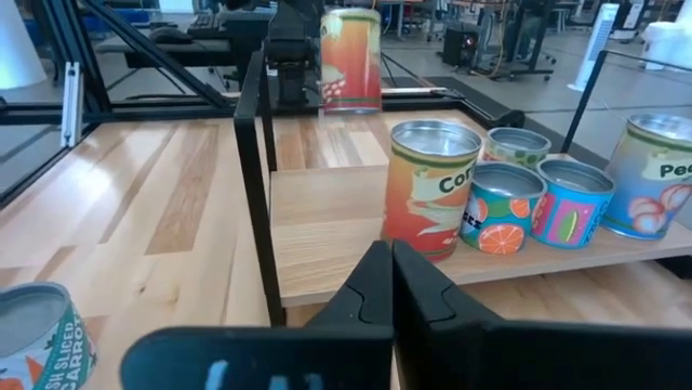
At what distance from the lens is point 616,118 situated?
138.26 inches

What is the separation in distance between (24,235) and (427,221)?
16.79 inches

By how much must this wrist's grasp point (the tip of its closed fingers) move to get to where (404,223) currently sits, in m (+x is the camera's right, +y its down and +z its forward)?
(0.034, 0.002, 0.172)

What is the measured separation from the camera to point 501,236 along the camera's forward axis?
0.981 feet

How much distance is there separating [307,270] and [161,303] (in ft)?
0.449

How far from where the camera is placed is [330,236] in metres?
0.322

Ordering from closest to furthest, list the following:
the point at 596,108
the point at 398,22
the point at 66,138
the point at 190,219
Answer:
the point at 190,219, the point at 66,138, the point at 596,108, the point at 398,22

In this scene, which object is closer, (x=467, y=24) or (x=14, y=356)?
(x=14, y=356)

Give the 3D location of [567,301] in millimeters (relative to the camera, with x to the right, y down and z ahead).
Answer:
(200, 95, 320)

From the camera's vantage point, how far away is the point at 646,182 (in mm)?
304

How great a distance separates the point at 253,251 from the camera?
36.8cm

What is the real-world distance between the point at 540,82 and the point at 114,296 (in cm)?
538.6

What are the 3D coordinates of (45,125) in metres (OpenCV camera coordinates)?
(-0.574, -0.138, 0.656)

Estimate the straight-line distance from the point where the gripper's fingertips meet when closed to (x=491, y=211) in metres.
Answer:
0.210

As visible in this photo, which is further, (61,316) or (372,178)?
(372,178)

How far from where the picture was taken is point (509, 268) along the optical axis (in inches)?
11.66

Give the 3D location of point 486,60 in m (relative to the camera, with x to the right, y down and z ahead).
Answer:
(1.978, -1.997, 5.052)

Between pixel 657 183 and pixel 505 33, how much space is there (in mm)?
5408

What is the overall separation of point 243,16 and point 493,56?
4877 millimetres

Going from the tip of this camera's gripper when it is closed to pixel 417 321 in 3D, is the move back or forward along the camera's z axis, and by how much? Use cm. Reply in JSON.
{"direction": "back", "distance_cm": 3.9}

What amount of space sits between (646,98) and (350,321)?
5.528m

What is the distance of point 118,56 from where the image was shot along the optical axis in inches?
40.90

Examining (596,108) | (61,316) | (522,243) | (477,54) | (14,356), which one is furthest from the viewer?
(477,54)

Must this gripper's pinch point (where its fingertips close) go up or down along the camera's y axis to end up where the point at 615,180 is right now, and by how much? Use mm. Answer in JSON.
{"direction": "up", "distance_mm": 35}

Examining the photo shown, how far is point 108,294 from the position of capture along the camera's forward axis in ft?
1.025

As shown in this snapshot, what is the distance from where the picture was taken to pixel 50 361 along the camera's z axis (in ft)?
0.718

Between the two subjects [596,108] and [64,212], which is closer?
[64,212]
